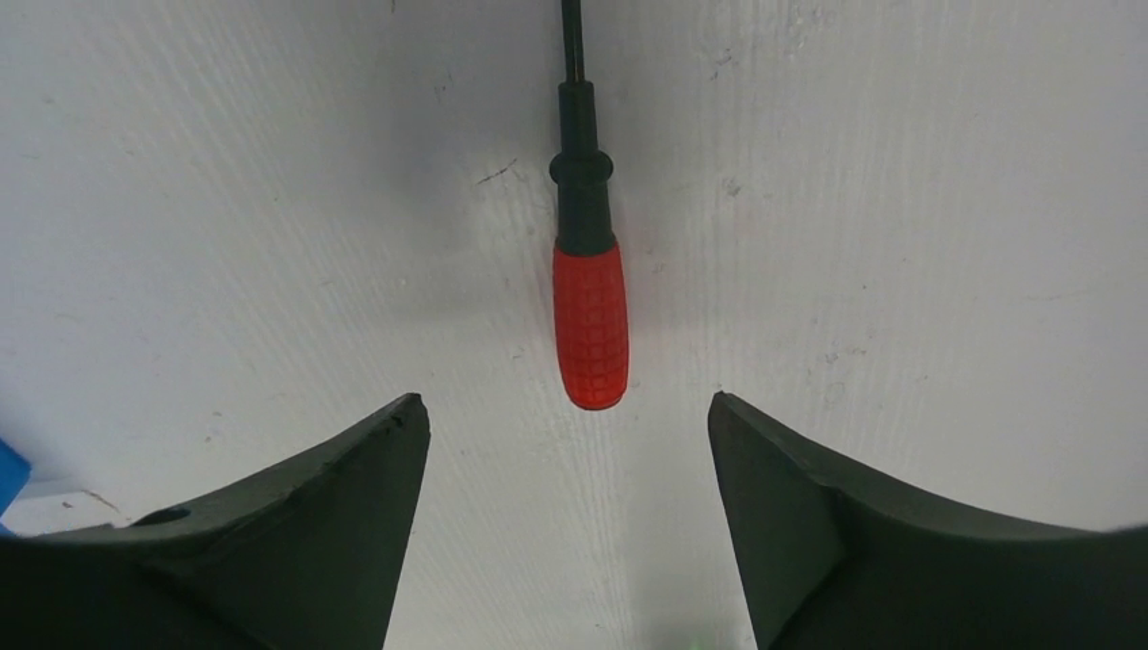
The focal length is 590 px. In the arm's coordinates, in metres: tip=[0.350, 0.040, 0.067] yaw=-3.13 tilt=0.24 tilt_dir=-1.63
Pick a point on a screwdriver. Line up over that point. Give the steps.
Screwdriver: pixel (592, 328)
Going straight down, the gripper lands at: (568, 330)
Offset right in the picture ≈ 0.007 m
Offset up in the picture ≈ 0.002 m
Picture right, in the arm's axes = (cos(yaw), sin(yaw)) = (cos(-3.13), sin(-3.13)) = (-1.000, -0.012)
Picture up, in the arm's axes = (-sin(yaw), cos(yaw)) = (0.012, -1.000)
Move = offset right × picture right + offset up × picture up = 0.007 × (-1.000, -0.012) + 0.002 × (0.012, -1.000) = (-0.007, -0.002) m
Goal = tip + move = (0.350, 0.040) + (-0.007, -0.002) = (0.343, 0.038) m
Distance to move = √((-0.007)² + (-0.002)²) = 0.007 m
Lined up before moving (within 0.02 m)? 0.007 < 0.02, so yes
